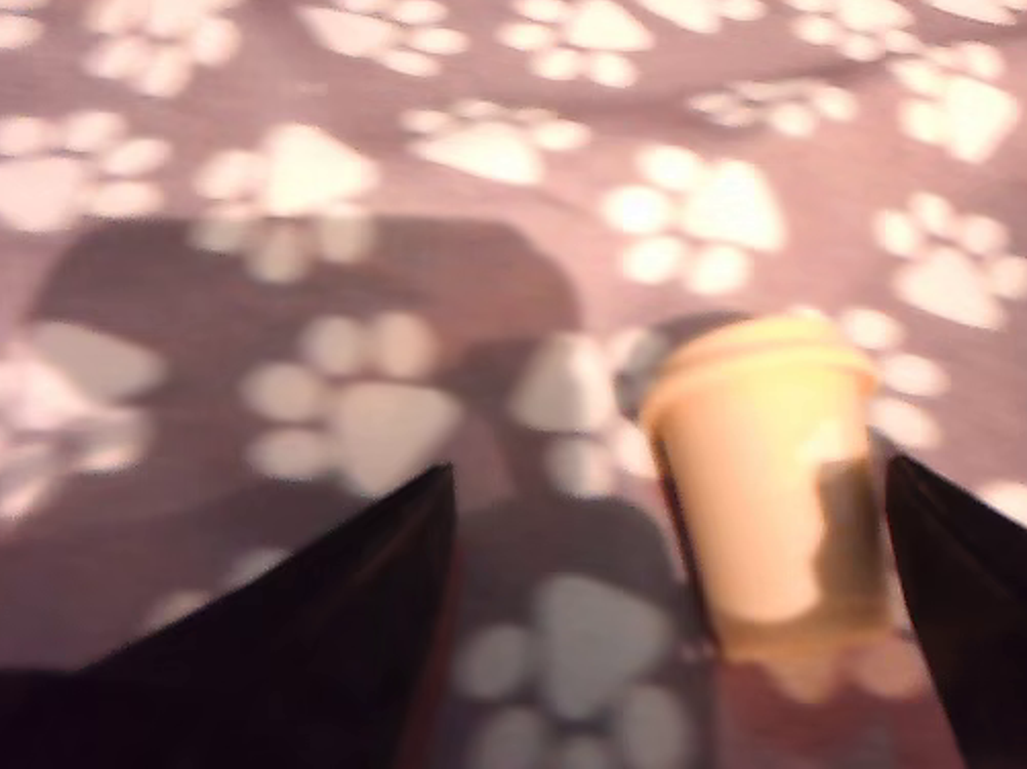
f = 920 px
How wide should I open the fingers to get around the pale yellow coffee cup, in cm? 2.8 centimeters
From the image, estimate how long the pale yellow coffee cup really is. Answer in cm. Best guess, 4.6 centimeters.
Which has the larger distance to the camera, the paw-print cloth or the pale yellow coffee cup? the paw-print cloth
